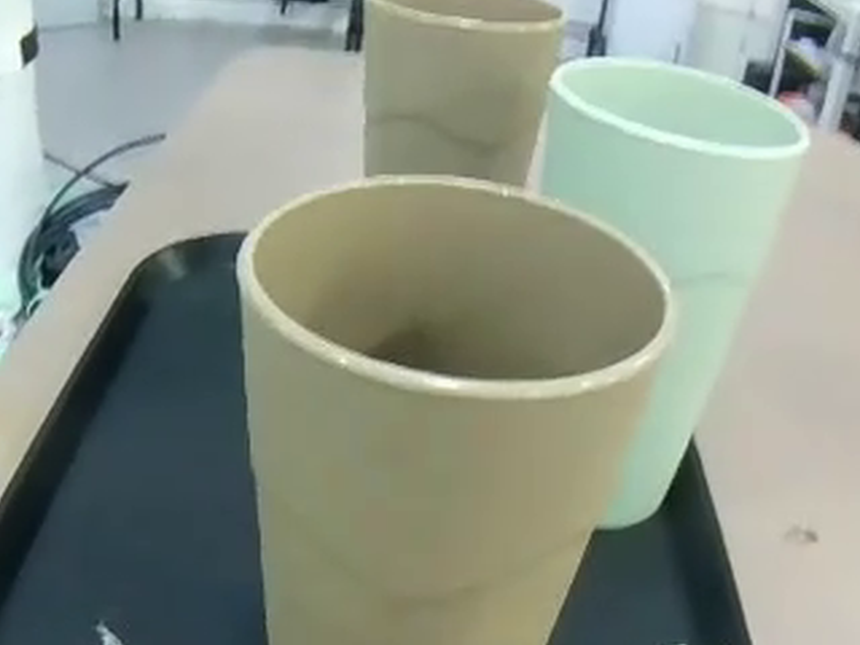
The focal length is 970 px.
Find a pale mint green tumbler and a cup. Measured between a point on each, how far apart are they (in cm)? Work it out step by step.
Pale mint green tumbler: at (673, 154), depth ~ 26.2 cm
Cup: at (458, 339), depth ~ 23.8 cm
Difference across the image ~ 8.5 cm
Depth difference = 26.2 - 23.8 = 2.4 cm
Straight-line distance = sqrt(difference across the image**2 + depth difference**2) = sqrt(8.5**2 + 2.4**2) = 8.8 cm
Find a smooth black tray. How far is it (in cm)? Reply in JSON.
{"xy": [124, 528], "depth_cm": 34.4}
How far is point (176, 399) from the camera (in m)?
0.408
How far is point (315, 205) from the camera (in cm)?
20.6
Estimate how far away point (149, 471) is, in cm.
36.9
